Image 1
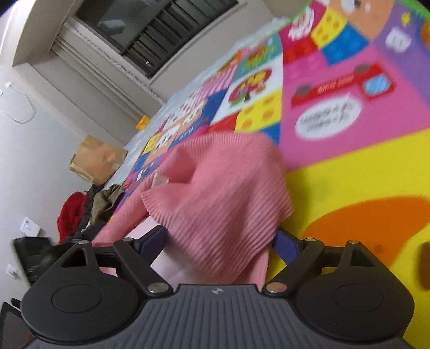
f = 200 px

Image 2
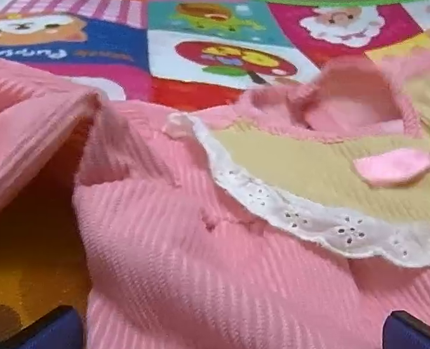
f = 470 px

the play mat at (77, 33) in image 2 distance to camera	18.2 inches
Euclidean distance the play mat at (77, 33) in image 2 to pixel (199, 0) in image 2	13.3 inches
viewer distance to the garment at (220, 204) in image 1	4.8 inches
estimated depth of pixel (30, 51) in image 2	15.5 inches
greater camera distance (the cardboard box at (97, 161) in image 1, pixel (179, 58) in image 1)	pixel (179, 58) in image 1
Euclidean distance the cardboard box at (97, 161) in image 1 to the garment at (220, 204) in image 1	50.6 inches
